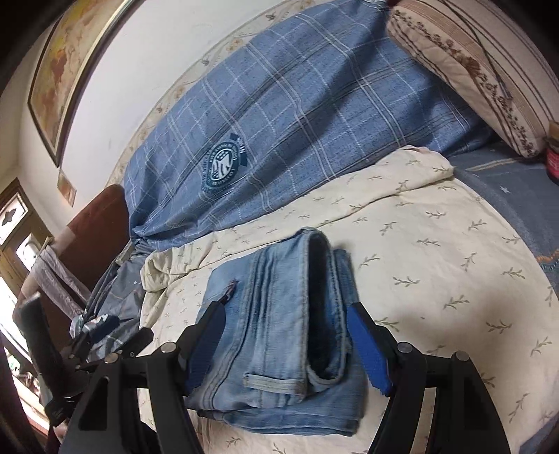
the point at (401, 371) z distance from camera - 0.061 m
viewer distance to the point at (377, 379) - 0.068 m
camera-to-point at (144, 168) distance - 0.578 m
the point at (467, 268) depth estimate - 0.148 m
